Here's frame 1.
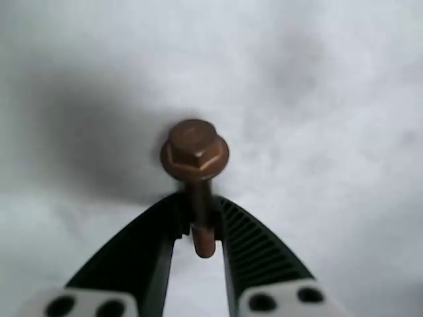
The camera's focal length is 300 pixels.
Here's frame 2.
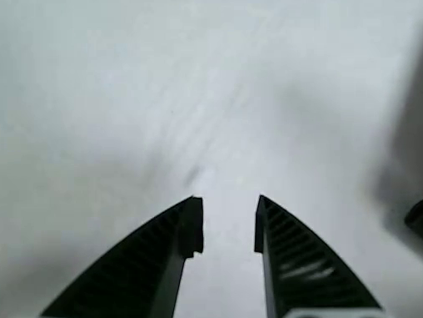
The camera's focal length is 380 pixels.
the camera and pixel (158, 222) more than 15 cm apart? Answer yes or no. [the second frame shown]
no
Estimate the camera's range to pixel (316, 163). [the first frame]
12.8 cm
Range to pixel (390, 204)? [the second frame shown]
19.7 cm
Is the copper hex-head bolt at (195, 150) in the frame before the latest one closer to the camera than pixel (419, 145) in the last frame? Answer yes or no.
yes
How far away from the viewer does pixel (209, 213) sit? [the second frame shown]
17.7 cm
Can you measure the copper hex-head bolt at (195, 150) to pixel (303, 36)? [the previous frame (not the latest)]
4.9 cm
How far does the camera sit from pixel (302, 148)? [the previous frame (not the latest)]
12.2 cm
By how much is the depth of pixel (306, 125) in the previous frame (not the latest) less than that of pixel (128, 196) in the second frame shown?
5.9 cm
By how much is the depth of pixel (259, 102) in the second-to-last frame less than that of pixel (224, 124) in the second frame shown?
9.0 cm
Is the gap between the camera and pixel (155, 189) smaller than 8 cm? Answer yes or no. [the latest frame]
no
